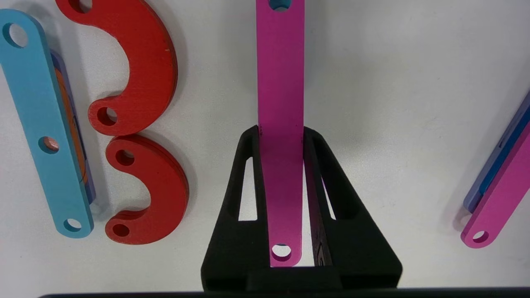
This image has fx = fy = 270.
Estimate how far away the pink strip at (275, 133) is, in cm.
11.4
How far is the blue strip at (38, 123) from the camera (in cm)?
13.2
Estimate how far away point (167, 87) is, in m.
0.13
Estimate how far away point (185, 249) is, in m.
0.18
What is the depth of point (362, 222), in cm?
7.8
